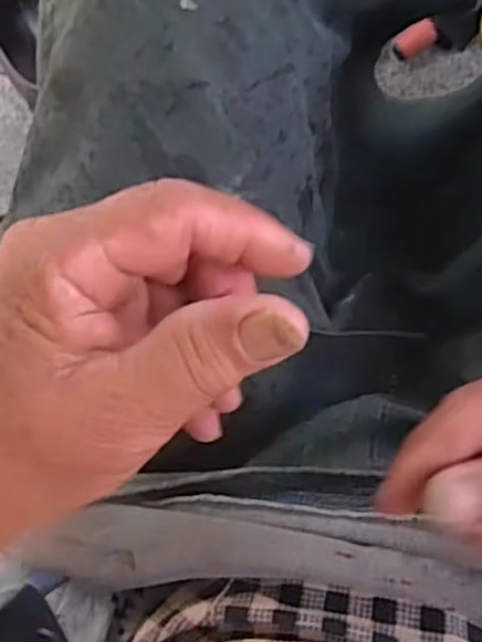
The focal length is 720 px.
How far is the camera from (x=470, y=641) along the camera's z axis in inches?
9.46

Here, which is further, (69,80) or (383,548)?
(69,80)

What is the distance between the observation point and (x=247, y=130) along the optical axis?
0.294 meters

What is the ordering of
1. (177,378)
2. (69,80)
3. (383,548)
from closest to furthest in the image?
(177,378), (383,548), (69,80)

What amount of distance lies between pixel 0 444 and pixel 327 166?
0.252 m

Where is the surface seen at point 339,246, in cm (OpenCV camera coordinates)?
(5.7, -4.1, 40.8)

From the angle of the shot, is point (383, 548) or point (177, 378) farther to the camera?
point (383, 548)

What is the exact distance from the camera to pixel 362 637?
0.234 metres

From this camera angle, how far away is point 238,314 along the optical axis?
17.6cm

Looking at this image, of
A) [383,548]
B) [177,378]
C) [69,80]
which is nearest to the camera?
[177,378]

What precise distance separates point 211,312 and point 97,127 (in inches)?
5.52

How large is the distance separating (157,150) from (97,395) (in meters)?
0.135

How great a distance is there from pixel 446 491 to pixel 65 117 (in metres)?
0.207

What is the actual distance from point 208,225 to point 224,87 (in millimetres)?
119

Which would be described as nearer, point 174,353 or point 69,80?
point 174,353

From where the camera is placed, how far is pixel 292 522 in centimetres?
26.8

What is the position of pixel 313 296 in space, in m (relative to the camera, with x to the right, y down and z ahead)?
(0.035, -0.011, 0.337)

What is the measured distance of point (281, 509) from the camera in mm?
270

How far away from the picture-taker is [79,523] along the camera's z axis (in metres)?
0.279

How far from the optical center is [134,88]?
28.0 centimetres

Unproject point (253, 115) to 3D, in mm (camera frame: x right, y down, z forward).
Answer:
(6, -83, 297)

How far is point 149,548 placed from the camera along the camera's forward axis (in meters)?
0.268
